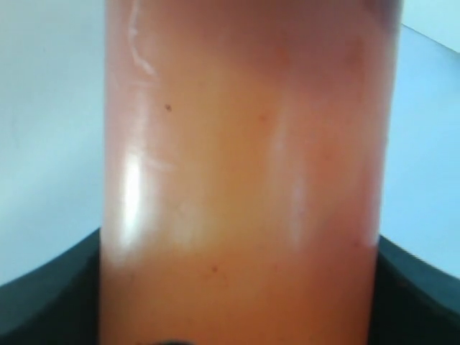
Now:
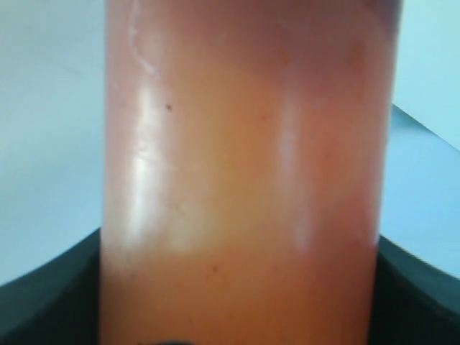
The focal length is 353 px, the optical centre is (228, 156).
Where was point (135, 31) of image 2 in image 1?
moved
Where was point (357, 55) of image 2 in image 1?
moved
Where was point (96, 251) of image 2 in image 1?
on the gripper
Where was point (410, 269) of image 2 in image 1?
on the gripper
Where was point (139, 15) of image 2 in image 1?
moved
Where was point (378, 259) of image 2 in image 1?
on the gripper
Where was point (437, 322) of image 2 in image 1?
on the gripper
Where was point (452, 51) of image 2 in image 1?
out of view
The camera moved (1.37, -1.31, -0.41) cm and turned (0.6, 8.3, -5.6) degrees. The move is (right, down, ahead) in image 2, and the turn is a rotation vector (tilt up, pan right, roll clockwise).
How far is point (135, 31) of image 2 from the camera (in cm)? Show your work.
Same point in image 1: it moved, so can't triangulate
Estimated depth ≈ 7.3 cm
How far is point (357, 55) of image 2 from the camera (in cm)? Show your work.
Same point in image 1: it moved, so can't triangulate
Estimated depth ≈ 7.4 cm
